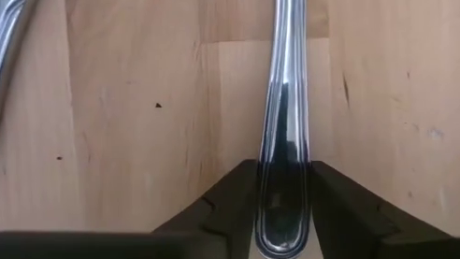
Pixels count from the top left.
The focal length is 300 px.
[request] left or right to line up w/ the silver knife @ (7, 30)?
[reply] left
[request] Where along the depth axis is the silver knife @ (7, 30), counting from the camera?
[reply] 8.3 centimeters
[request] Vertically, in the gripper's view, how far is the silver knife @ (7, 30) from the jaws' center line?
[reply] up: 5.0 centimeters
